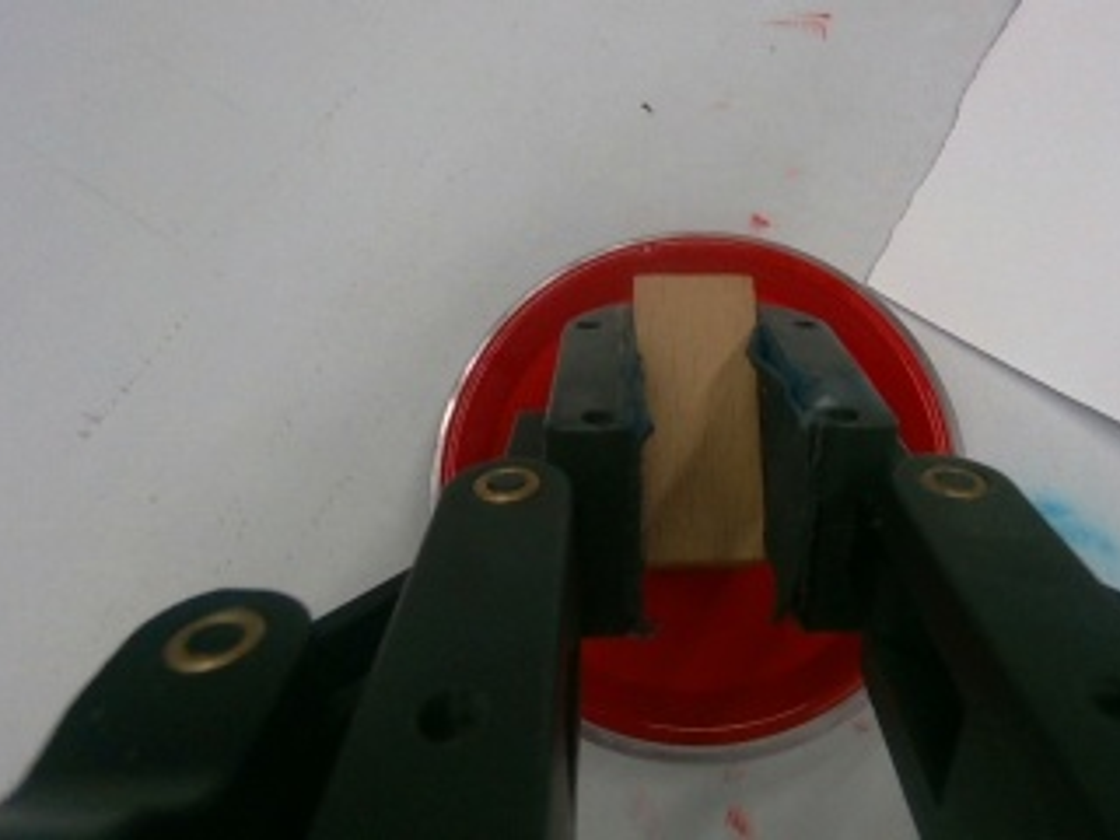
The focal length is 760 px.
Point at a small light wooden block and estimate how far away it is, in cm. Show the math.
Pixel: (694, 306)
Endpoints: (693, 277), (705, 564)
Size in the image = sqrt((705 - 693)**2 + (564 - 277)**2) = 287 px
Real size ~ 3.9 cm
Distance from the camera = focal length * real size / size in the image = 760 * 3.9 / 287 = 10.3 cm
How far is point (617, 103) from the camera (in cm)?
14.6
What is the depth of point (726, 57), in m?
0.146
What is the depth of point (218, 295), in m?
0.143
